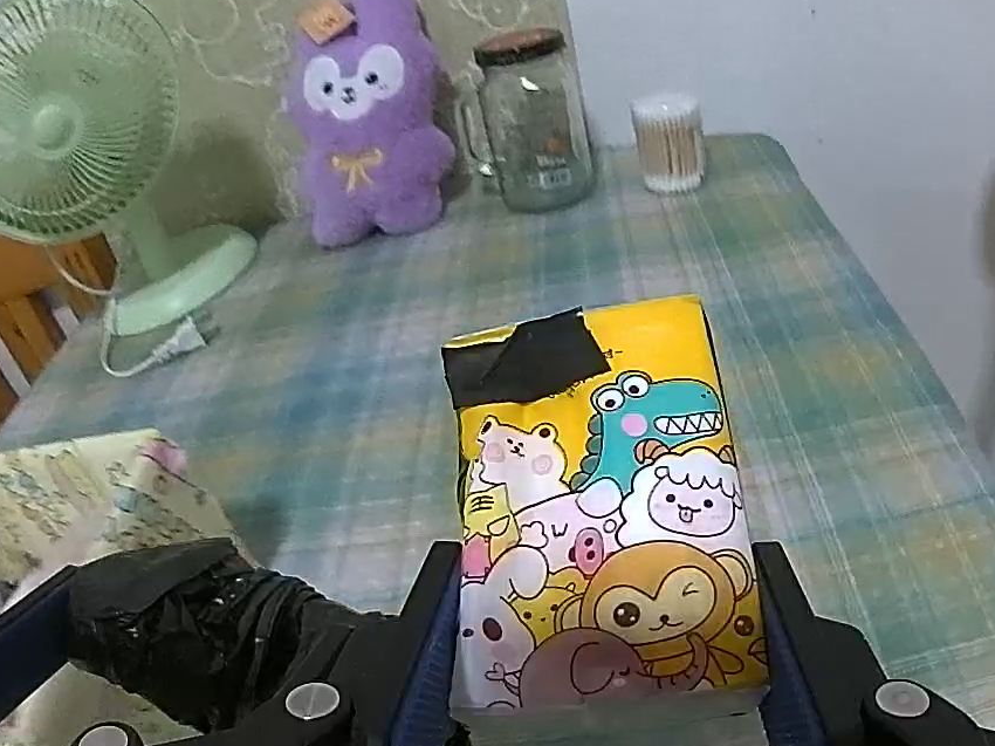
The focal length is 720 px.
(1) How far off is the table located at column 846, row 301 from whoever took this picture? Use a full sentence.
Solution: Seen from the camera, the table lies at a depth of 418 mm.
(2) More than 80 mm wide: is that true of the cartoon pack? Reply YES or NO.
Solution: NO
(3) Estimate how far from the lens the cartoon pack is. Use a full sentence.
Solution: In this image, the depth of the cartoon pack is roughly 111 mm.
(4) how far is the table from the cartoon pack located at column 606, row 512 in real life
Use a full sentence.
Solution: Measured in 3D, the distance from the cartoon pack to the table is 347 mm.
